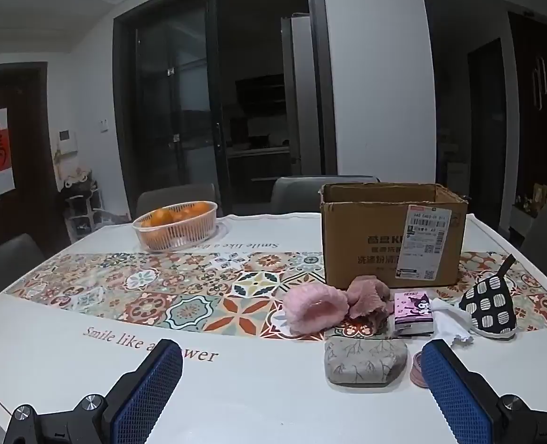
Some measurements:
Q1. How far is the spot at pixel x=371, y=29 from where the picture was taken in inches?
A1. Looks like 52.2 in.

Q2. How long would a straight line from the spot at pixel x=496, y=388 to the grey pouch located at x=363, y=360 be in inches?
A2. Best guess: 6.6 in.

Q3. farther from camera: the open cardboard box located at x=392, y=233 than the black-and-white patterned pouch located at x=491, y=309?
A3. yes

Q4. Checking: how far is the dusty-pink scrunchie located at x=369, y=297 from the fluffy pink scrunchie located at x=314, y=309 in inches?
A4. Estimated: 3.0 in.

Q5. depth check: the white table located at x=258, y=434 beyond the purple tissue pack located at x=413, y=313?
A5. no

